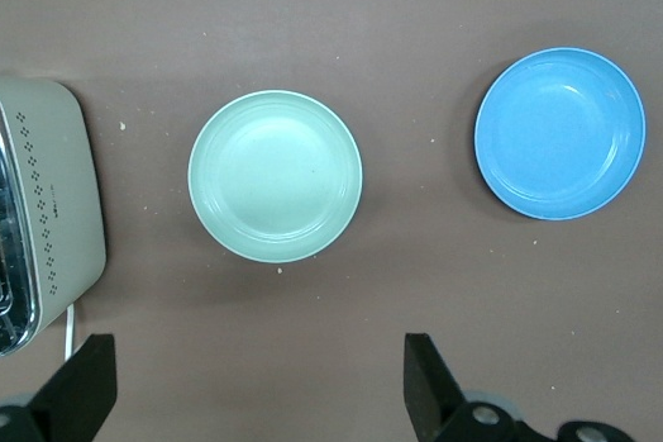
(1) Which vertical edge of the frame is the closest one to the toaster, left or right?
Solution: Left
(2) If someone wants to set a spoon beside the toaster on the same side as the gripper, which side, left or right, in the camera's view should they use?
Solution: Right
